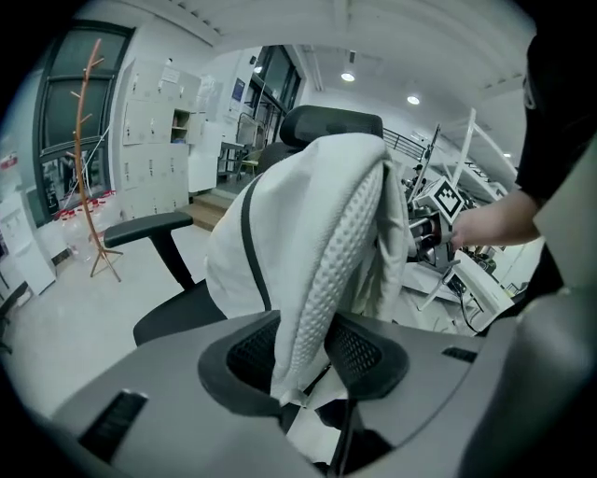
the point at (293, 147) depth (from camera) (cm): 47.2
the point at (209, 187) depth (from camera) (cm): 201.6
measured depth of the point at (208, 229) (cm): 154.0
the point at (229, 150) range from camera (cm): 253.0
lens-to-point at (276, 149) distance (cm): 50.5
spatial distance the point at (276, 149) to the point at (208, 229) (cm): 146.9
sensor-to-point at (185, 217) distance (cm): 32.9
distance from the point at (293, 147) to the point at (323, 115) (cm): 15.6
